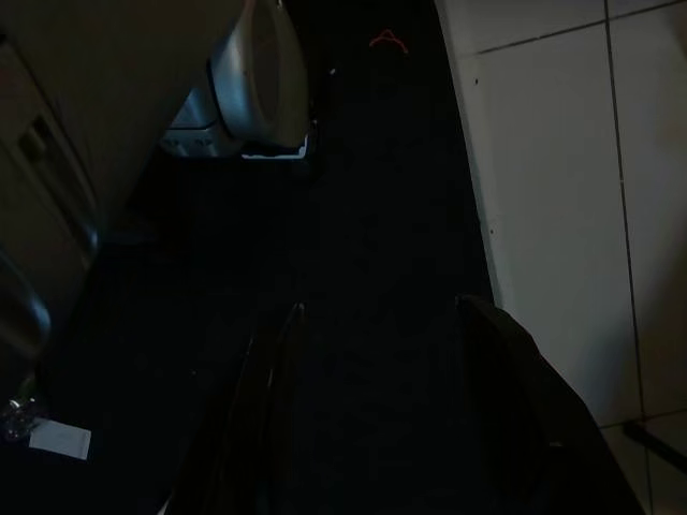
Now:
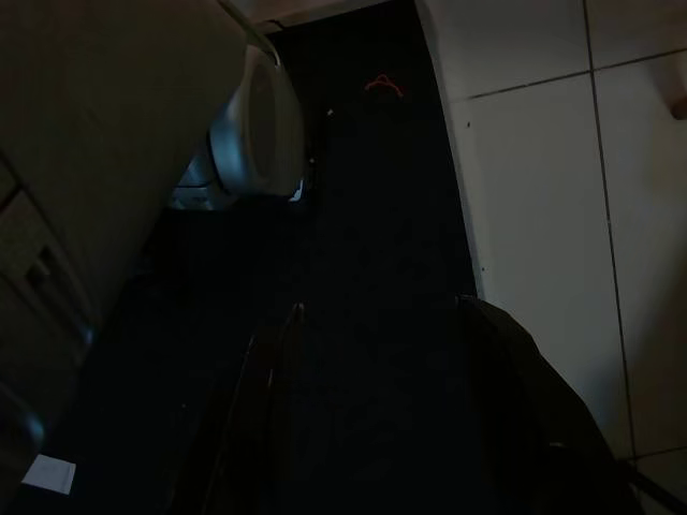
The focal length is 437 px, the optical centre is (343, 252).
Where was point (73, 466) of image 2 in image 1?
[88, 433]
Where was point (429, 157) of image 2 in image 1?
[437, 116]
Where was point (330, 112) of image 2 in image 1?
[332, 71]
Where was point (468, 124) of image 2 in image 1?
[476, 82]
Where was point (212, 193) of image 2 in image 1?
[215, 136]
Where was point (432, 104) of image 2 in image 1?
[439, 61]
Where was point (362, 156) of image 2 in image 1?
[367, 116]
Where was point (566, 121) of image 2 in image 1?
[578, 76]
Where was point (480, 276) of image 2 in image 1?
[489, 239]
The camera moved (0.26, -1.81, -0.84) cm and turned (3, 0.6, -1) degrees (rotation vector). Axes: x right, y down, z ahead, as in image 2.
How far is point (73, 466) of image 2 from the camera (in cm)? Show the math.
Match in image 1: (88, 433)
Lens distortion: small
Corrected for the turn = (88, 433) rotated by (-3, -0.6, 1) degrees = (72, 457)
Parallax in y = 457 - 466 = -9 px, too small to triangulate
Depth ≈ 68.1 cm
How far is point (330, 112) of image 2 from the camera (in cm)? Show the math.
Match in image 1: (332, 71)
Lens distortion: small
Corrected for the turn = (332, 71) rotated by (-3, -0.6, 1) degrees = (331, 97)
Parallax in y = 97 - 112 = -15 px
Pixels from centre = 97 - 252 = -155 px
Depth = (focal length * move down - pixels from centre * move ahead) / parallax = (437 * (-1.81) - (-155) * (-0.84)) / (-15) = (-790.97 - 130.2) / (-15) = -921.17 / (-15) = 61.4 cm
